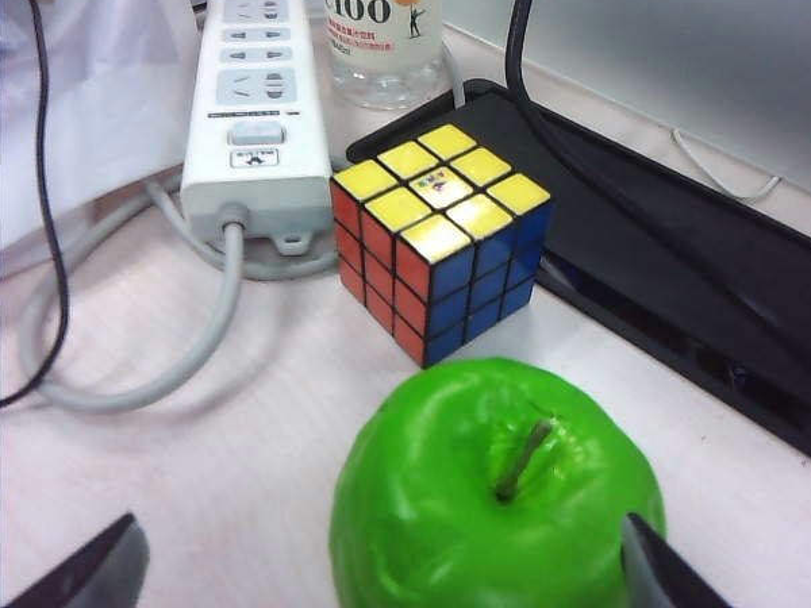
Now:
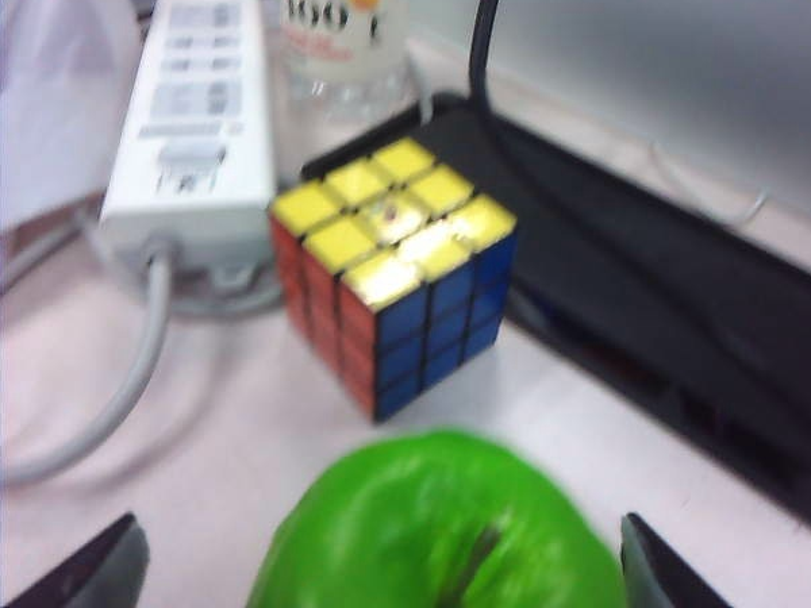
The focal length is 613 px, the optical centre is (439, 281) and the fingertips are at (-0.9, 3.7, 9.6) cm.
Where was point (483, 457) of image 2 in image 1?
[532, 376]
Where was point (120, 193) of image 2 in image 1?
[197, 166]
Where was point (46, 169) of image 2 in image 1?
[125, 146]
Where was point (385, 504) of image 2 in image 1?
[453, 409]
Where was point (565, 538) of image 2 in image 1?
[602, 438]
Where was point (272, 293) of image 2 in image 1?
[328, 258]
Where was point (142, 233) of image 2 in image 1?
[217, 201]
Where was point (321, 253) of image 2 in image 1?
[380, 216]
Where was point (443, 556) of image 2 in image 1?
[501, 448]
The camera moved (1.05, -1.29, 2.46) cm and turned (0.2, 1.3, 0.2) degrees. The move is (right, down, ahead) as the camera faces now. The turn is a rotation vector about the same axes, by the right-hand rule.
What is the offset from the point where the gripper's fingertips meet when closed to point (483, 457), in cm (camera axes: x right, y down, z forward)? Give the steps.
Match in image 1: (532, 376)
Lens distortion: small
With the camera's turn undone = (532, 376) rotated by (-0.2, -1.3, -0.2) degrees = (518, 378)
Shift in y = 378 - 457 = -79 px
Pixels from centre = 378 - 281 = 97 px
Depth = (focal length × move down - pixels from centre × move ahead) / shift = (613 × (-1.29) - 97 × 2.46) / (-79) = (-790.77 - 238.62) / (-79) = -1029.39 / (-79) = 13.0 cm
Right of the camera = (x - centre x) × depth / focal length = (483 - 439) × 13.0 / 613 = 0.9 cm
Down from the camera = (y - centre y) × depth / focal length = (457 - 281) × 13.0 / 613 = 3.7 cm
From the fingertips = (right, down, depth) - fingertips = (0.9, 3.7, 13.0) - (-0.9, 3.7, 9.6) = (1.8, 0.0, 3.4) cm
Is that point where the fingertips would close? no
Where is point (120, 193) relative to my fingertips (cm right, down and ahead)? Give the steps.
Match in image 1: (197, 166)
Lens distortion: small
With the camera's turn undone = (197, 166) rotated by (-0.2, -1.3, -0.2) degrees = (181, 168)
Shift in x = 181 - 120 = 61 px
Pixels from centre = 181 - 439 = -258 px
Depth = (focal length × move right - pixels from centre × move ahead) / shift = (613 × 1.05 - (-258) × 2.46) / 61 = (643.65 - (-634.68)) / 61 = 1278.33 / 61 = 21.0 cm
Right of the camera = (x - centre x) × depth / focal length = (120 - 439) × 21.0 / 613 = -10.9 cm
Down from the camera = (y - centre y) × depth / focal length = (193 - 281) × 21.0 / 613 = -3.0 cm
From the fingertips = (right, down, depth) - fingertips = (-10.9, -3.0, 21.0) - (-0.9, 3.7, 9.6) = (-10.0, -6.7, 11.4) cm
Is that point where the fingertips would close? no
